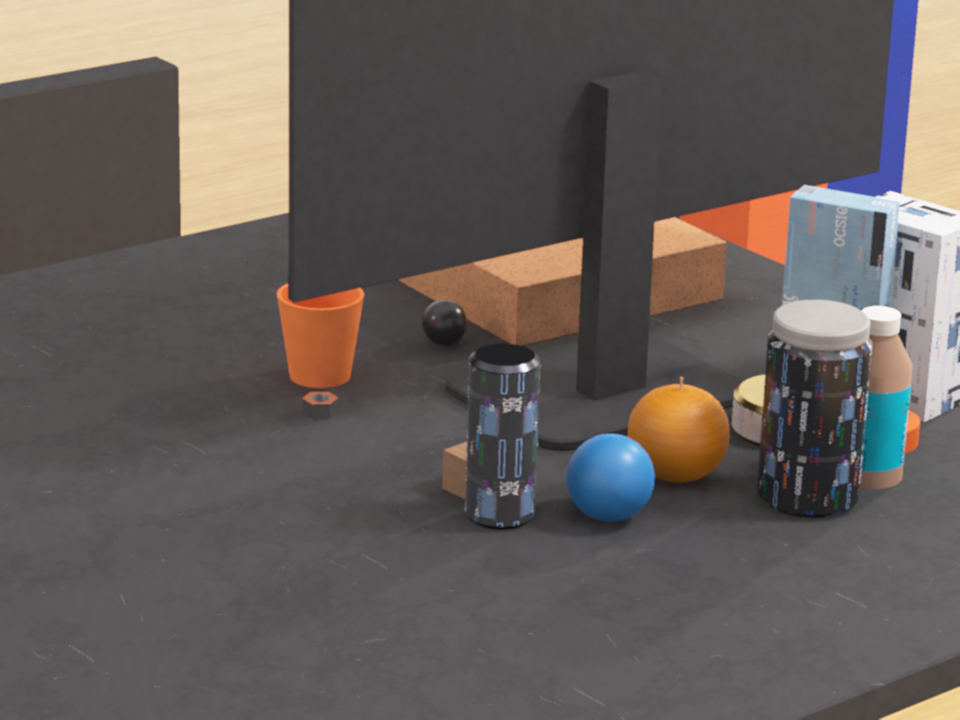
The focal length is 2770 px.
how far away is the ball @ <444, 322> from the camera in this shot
2.41 m, roughly.
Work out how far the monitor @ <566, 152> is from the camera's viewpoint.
2.23 m or so.
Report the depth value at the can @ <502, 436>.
Looks like 2.06 m.
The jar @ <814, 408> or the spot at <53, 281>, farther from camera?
The more distant is the spot at <53, 281>.
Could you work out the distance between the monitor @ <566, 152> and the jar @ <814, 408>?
I get 0.31 m.
